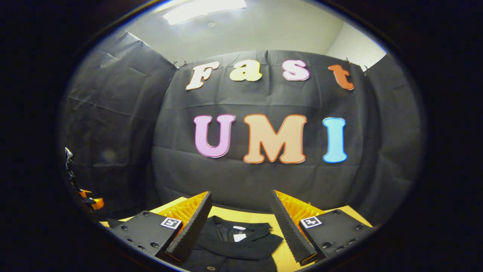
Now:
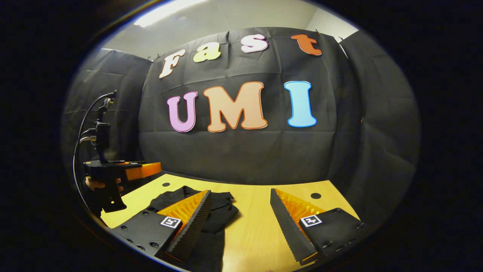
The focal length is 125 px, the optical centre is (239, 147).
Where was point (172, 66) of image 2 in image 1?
[203, 79]
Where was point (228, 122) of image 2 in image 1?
[267, 154]
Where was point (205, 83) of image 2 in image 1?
[244, 107]
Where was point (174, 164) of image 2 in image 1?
[195, 189]
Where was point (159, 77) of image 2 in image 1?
[185, 88]
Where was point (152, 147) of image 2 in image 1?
[167, 165]
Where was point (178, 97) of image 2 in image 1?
[209, 117]
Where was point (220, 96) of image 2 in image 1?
[262, 125]
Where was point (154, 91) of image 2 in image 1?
[177, 103]
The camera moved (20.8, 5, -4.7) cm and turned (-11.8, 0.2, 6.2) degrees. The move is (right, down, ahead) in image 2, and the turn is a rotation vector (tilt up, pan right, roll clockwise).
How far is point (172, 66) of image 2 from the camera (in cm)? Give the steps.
Same point in image 1: (203, 79)
Lens distortion: too large to triangulate
Depth by eye ≈ 70.4 cm
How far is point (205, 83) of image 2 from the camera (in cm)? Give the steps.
Same point in image 1: (244, 107)
Lens distortion: too large to triangulate
Depth by eye ≈ 68.4 cm
